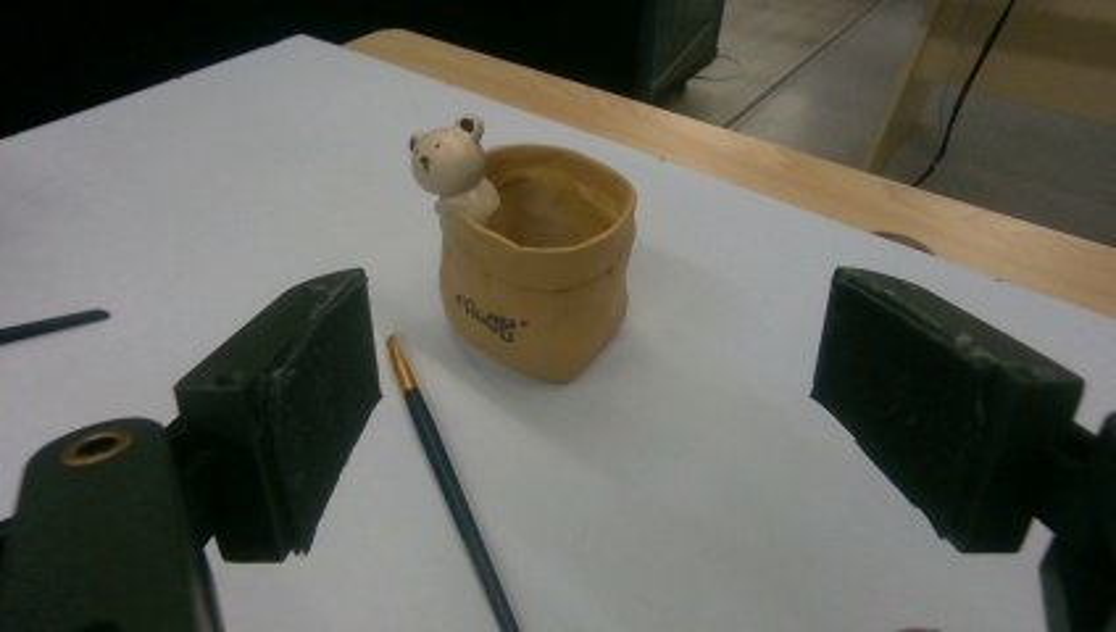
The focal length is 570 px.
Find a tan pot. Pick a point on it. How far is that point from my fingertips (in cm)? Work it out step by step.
Where the fingertips would meet: pixel (602, 349), depth: about 11.2 cm
Tan pot: pixel (535, 264), depth: about 20.3 cm
Forward = object depth - fingertip depth = 20.3 - 11.2 = 9.1 cm
Right of the fingertips: about -1.6 cm
Down from the fingertips: about -2.5 cm
Total distance = sqrt(forward^2 + right^2 + down^2) = sqrt(9.1^2 + (-1.6)^2 + (-2.5)^2) = 9.6 cm
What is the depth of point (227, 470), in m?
0.07
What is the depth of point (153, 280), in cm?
30.6
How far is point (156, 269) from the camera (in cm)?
31.2
